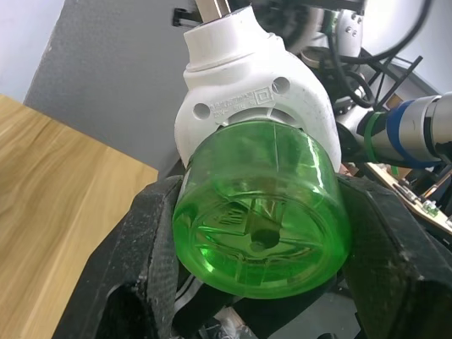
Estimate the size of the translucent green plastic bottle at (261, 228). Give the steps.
Real size ≈ 5.1 cm
Opposite edges: (261, 121), (261, 297)
Size in pixels = 297 − 121 = 176 px
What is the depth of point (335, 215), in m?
0.078
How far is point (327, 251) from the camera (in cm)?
8.3
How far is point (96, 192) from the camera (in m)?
0.483
